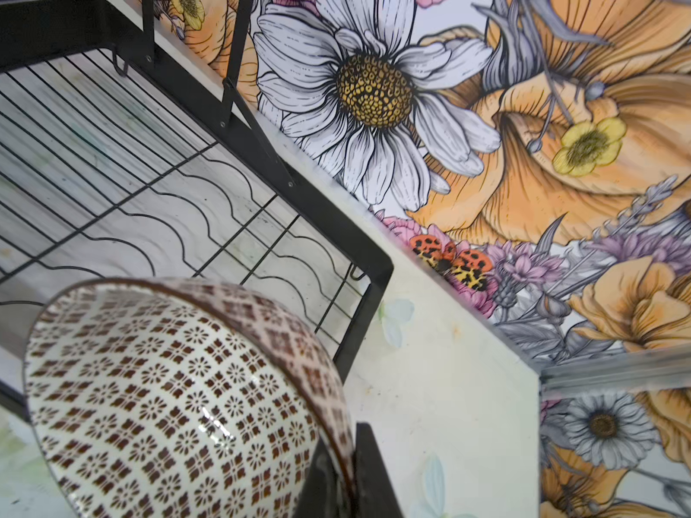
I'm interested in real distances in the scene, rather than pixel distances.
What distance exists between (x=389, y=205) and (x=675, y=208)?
0.335 meters

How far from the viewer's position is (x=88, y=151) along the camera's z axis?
0.295 m

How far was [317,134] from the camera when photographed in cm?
45.7

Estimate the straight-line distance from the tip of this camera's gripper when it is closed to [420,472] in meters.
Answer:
0.310

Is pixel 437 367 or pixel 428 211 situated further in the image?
pixel 428 211

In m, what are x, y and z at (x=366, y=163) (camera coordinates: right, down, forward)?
(0.032, -0.135, 0.451)

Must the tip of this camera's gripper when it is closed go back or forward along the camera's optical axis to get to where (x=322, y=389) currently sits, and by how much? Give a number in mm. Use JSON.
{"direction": "back", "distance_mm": 17}

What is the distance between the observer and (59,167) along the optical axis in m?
0.276

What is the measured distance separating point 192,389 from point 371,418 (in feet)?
0.829

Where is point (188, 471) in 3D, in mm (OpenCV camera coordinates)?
(-70, 88, 124)

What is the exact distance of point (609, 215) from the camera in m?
0.356

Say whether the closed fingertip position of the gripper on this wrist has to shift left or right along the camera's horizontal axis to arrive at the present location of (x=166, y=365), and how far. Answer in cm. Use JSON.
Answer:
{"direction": "left", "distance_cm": 7.5}

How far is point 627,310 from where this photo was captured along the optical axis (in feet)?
1.377

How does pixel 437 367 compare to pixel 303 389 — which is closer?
pixel 303 389

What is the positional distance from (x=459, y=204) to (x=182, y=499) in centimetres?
42.4

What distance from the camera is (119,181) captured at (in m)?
0.295

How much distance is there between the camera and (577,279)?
0.423 meters

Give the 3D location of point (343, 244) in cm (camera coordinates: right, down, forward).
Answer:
(-0.2, -1.6, 37.3)

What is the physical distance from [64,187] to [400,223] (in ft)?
1.371

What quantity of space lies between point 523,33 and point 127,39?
41.5 cm

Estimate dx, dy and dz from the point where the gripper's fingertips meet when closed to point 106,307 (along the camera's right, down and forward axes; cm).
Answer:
(-8.0, -4.0, 0.6)

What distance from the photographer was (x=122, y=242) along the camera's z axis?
0.884ft

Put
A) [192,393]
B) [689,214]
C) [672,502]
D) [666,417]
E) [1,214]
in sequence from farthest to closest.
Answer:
[666,417]
[672,502]
[689,214]
[1,214]
[192,393]

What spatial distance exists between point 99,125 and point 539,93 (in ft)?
1.525

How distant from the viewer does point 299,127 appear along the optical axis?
463 mm

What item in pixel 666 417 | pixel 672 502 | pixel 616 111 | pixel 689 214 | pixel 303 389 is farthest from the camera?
pixel 666 417
